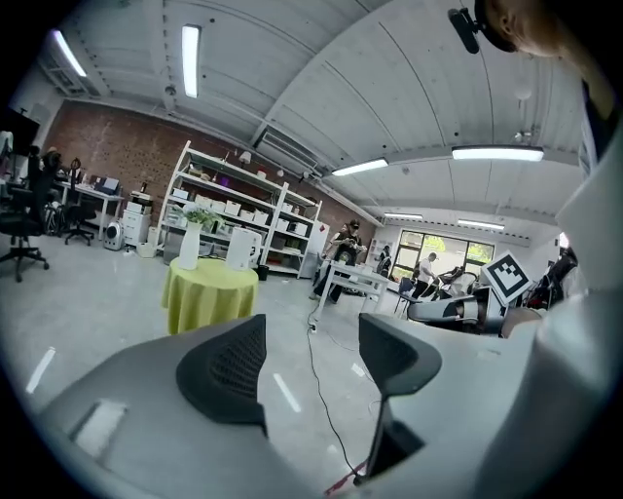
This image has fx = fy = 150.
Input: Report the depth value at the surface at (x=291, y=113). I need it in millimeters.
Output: 1840 millimeters
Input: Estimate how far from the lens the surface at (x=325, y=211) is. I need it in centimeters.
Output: 429.2 centimeters
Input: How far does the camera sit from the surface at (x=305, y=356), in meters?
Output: 1.093 meters
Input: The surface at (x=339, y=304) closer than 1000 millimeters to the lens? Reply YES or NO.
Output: NO
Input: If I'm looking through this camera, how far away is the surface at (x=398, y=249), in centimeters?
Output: 502.1 centimeters
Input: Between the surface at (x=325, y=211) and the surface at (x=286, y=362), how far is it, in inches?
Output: 154.3 inches
